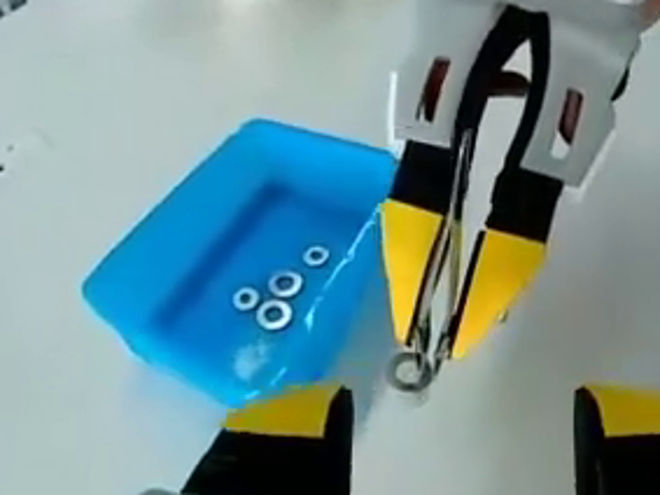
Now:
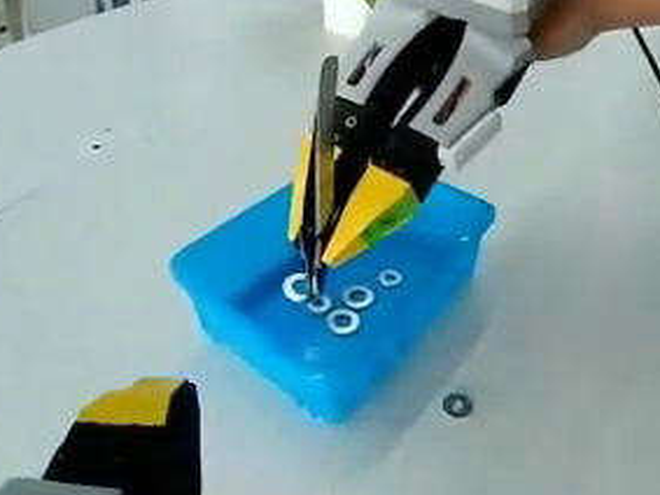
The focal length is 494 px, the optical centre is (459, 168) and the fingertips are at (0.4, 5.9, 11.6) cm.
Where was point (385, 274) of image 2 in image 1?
[311, 252]
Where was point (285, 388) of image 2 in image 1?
[226, 403]
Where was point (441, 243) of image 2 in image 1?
[361, 207]
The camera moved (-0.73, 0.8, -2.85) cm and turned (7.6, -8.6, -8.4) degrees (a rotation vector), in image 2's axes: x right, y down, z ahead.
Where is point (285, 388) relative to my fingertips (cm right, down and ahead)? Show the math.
In image 1: (226, 403)
Lens distortion: noticeable, but triangulation still works here
Without the rotation = (226, 403) rotated by (-7.6, 8.6, 8.4) degrees = (263, 438)
Disparity in y = 438 - 388 = 50 px
Pixels from centre = 438 - 168 = 270 px
Depth = (focal length * move down - pixels from centre * move ahead) / disparity = (494 * 0.8 - 270 * (-2.85)) / 50 = (395.2 - (-769.5)) / 50 = 1164.7 / 50 = 23.3 cm
Right of the camera ≈ -9.3 cm
Down from the camera ≈ 11.8 cm
From the fingertips = (right, down, depth) - fingertips = (-9.3, 11.8, 23.3) - (0.4, 5.9, 11.6) = (-9.7, 5.9, 11.7) cm
Between the fingers? no
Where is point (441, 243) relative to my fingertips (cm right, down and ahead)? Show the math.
In image 1: (361, 207)
Lens distortion: small
Without the rotation = (361, 207) rotated by (-7.6, 8.6, 8.4) degrees = (426, 263)
Disparity in y = 263 - 243 = 20 px
Pixels from centre = 263 - 168 = 95 px
Depth = (focal length * move down - pixels from centre * move ahead) / disparity = (494 * 0.8 - 95 * (-2.85)) / 20 = (395.2 - (-270.75)) / 20 = 665.95 / 20 = 33.3 cm
Right of the camera = (x - centre x) * depth / focal length = (441 - 459) * 33.3 / 494 = -1.2 cm
Down from the camera = (y - centre y) * depth / focal length = (243 - 168) * 33.3 / 494 = 5.1 cm
From the fingertips = (right, down, depth) - fingertips = (-1.2, 5.1, 33.3) - (0.4, 5.9, 11.6) = (-1.6, -0.8, 21.7) cm
Between the fingers? no
